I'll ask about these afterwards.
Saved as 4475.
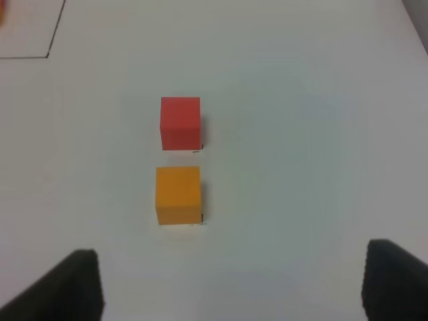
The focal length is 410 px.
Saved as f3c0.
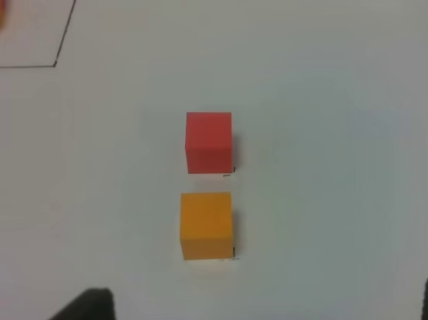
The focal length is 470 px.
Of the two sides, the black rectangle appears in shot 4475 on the left.
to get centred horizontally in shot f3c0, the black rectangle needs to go right.
